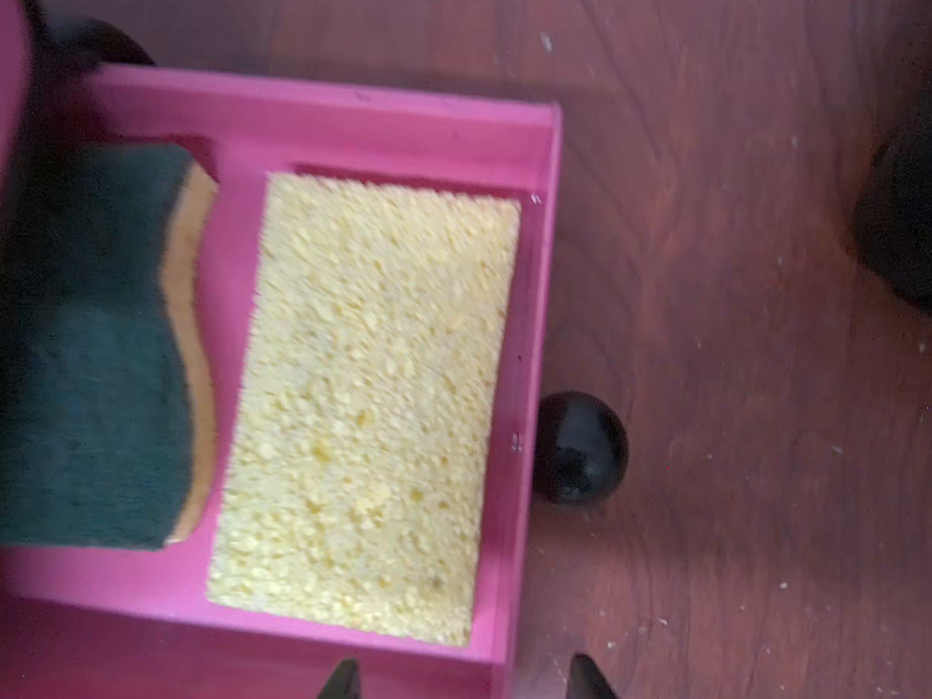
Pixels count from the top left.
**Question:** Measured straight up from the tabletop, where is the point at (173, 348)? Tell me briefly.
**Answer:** Its height is 2.7 centimetres.

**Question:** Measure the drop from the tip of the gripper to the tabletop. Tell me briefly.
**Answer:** I'd estimate 7.5 centimetres.

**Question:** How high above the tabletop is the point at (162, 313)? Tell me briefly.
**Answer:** It's 2.8 centimetres up.

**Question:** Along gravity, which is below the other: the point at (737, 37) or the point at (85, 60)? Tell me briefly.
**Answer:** It's the point at (737, 37).

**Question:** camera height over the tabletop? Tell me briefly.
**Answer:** The camera is at 17.5 centimetres.

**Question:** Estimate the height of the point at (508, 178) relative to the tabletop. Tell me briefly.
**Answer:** Its height is 1.6 centimetres.

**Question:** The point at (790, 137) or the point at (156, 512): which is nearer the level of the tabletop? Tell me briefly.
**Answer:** It's the point at (790, 137).

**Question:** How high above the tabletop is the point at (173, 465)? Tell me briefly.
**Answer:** Its height is 2.4 centimetres.

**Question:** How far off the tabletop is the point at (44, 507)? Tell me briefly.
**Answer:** It's 3.2 centimetres up.

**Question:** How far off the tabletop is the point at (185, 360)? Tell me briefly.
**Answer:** It's 2.5 centimetres up.

